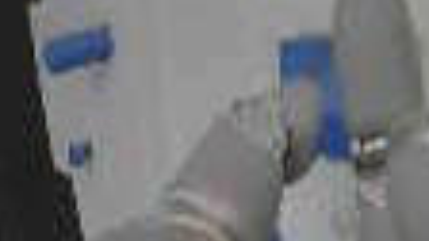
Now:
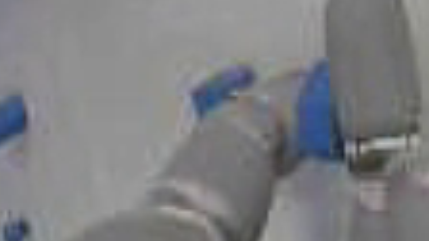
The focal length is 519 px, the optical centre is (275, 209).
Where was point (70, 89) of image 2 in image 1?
[158, 31]
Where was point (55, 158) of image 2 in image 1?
[131, 90]
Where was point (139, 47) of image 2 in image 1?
[231, 3]
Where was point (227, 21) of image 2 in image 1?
out of view
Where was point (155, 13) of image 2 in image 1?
out of view
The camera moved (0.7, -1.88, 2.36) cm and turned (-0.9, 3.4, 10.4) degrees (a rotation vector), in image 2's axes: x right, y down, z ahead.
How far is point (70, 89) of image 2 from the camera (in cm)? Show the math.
Match in image 1: (158, 31)
Lens distortion: too large to triangulate
Depth by eye ≈ 21.7 cm
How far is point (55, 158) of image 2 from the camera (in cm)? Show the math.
Match in image 1: (131, 90)
Lens distortion: too large to triangulate
Depth by eye ≈ 23.9 cm
